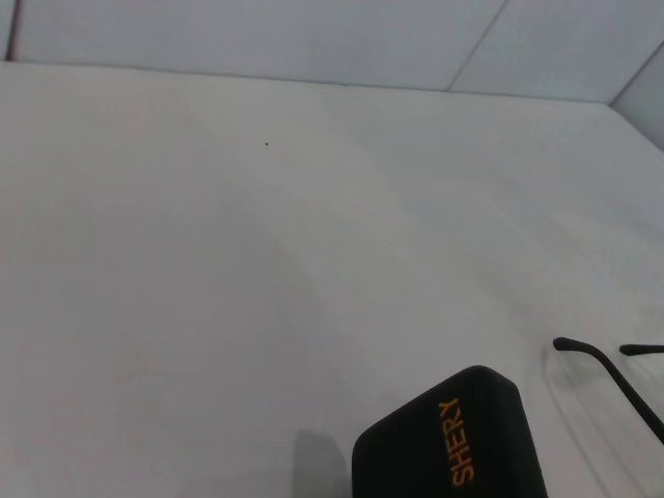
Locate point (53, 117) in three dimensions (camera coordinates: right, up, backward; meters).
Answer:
(-0.137, 0.068, -0.323)

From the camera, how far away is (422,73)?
557 mm

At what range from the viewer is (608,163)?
67.2 cm

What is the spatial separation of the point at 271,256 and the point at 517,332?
6.18 inches

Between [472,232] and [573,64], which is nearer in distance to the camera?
[472,232]

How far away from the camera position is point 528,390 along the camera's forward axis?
1.114 feet

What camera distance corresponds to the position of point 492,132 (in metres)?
0.585

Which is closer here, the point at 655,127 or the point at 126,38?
the point at 126,38

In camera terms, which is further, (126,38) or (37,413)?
(126,38)

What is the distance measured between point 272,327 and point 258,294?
0.020 metres

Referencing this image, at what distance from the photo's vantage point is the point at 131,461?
8.51 inches

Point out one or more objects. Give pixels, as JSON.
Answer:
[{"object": "case", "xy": [451, 441]}]

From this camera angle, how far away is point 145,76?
388 mm

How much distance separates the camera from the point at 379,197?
413 millimetres

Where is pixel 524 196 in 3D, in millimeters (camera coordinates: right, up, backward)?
(163, 45, -518)

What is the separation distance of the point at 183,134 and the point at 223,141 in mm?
25

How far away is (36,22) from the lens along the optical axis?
0.335m

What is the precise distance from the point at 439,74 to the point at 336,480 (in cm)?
42.0
